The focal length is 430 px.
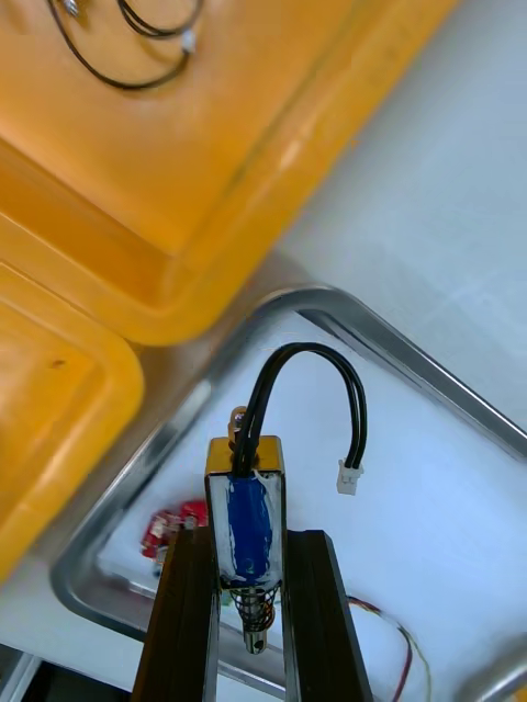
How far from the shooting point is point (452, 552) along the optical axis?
0.302 m

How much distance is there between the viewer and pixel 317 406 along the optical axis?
25.2 centimetres

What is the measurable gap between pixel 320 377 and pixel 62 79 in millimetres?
191

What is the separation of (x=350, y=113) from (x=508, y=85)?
0.117 m

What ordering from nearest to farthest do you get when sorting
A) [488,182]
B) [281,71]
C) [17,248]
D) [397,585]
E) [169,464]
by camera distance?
[17,248], [281,71], [488,182], [169,464], [397,585]

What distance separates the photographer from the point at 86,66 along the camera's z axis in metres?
0.183

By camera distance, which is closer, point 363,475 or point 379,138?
point 379,138

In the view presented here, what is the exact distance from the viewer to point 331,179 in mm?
210

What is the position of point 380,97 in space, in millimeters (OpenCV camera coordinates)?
(40, -77, 136)

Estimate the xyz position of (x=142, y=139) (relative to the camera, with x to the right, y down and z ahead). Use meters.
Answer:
(-0.050, -0.091, 0.195)

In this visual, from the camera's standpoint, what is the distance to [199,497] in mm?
271

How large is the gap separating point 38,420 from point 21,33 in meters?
0.188

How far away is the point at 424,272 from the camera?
23.0cm

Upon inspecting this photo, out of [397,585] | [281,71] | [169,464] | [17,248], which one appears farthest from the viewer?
[397,585]

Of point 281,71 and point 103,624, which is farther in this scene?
point 103,624

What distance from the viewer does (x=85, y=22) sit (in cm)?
17.7

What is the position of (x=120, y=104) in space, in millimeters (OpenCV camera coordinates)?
(-59, -105, 189)

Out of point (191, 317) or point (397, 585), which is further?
point (397, 585)

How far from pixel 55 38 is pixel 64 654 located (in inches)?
15.70

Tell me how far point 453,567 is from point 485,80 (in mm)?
308

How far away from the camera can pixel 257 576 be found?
0.291ft

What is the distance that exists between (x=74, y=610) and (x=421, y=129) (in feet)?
1.110

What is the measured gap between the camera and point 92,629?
1.035 feet
